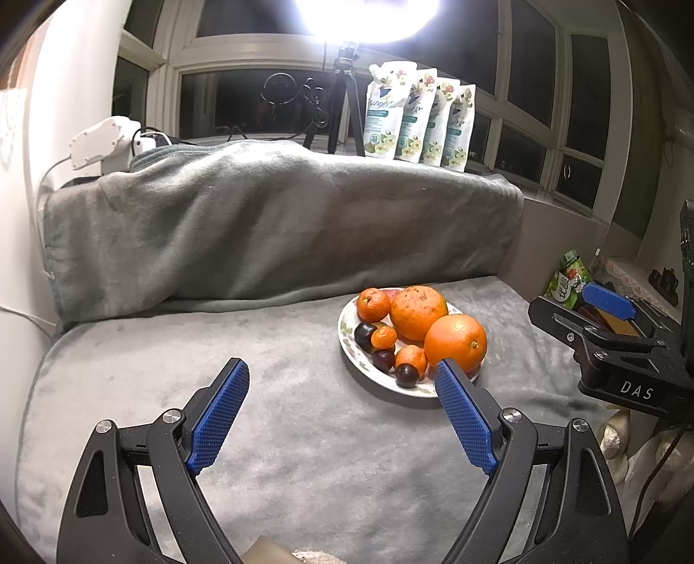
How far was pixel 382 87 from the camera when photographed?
0.437 meters

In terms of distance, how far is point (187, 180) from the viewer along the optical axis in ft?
0.812

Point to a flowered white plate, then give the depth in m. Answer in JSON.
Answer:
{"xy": [347, 347], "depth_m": 0.274}

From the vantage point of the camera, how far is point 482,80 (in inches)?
37.91

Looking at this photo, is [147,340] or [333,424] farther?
[147,340]

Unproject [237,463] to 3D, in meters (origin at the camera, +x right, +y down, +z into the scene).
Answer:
(-0.090, 0.150, 0.180)

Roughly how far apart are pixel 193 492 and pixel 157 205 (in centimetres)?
29.8

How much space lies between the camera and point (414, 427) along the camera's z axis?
8.91 inches

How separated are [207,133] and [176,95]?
8.84 inches

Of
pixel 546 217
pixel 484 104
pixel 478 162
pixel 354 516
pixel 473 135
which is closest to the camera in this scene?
pixel 354 516

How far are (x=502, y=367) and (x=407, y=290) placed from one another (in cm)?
16.7

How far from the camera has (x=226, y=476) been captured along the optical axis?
0.546 feet

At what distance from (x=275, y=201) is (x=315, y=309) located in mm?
154

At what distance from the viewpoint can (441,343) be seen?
24.5cm

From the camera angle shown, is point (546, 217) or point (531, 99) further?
point (531, 99)

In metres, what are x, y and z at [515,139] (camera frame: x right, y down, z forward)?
(1.078, -0.922, 1.206)

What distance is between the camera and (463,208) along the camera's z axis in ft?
1.305

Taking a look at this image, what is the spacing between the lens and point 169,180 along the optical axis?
239 mm
